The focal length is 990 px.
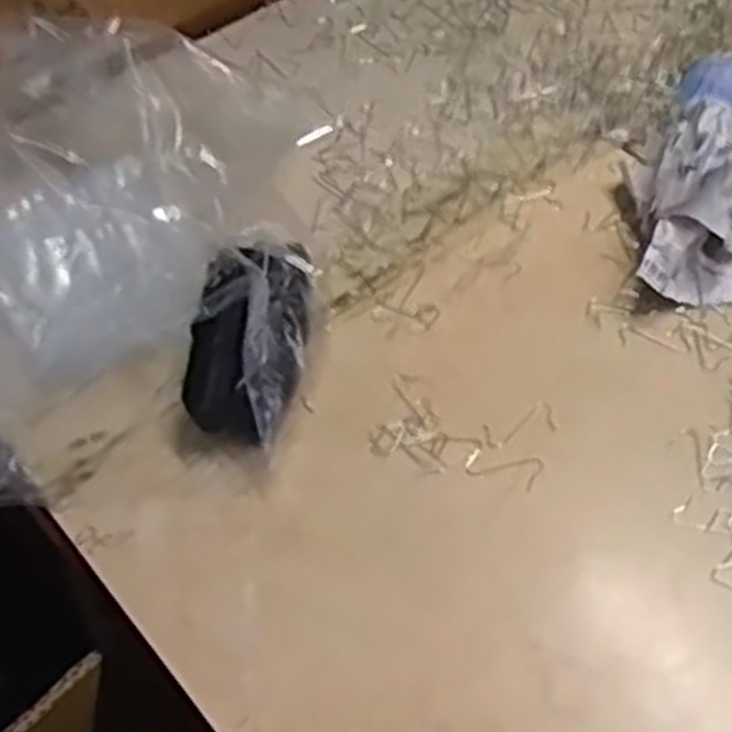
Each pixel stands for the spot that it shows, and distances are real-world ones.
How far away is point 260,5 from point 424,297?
0.291 metres

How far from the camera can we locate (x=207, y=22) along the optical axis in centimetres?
68.5

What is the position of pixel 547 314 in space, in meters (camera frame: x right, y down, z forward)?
(0.093, -0.026, 0.503)

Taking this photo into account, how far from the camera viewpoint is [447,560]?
0.425 meters

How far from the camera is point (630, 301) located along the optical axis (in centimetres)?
50.1

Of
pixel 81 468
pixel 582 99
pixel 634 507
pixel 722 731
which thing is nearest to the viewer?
pixel 722 731

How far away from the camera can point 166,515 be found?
46.1 cm

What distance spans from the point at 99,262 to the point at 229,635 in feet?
0.686

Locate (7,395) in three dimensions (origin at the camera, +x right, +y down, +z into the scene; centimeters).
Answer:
(-16.8, 1.6, 49.9)

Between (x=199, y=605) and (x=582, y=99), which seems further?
(x=582, y=99)

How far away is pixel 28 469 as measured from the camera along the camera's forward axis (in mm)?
472

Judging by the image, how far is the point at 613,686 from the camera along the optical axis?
0.377 meters

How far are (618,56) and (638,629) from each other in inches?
15.24

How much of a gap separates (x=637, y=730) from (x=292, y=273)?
27.0 centimetres

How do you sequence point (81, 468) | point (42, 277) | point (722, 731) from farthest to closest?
point (42, 277)
point (81, 468)
point (722, 731)

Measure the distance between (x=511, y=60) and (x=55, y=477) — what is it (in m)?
0.373

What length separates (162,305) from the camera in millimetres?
509

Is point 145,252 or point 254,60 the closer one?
point 145,252

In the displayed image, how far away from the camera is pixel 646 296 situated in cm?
50.0

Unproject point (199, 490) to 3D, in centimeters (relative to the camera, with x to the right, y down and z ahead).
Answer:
(-7.6, 5.8, 46.7)

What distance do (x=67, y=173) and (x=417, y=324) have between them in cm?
20.6

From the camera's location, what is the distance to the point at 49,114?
1.884ft
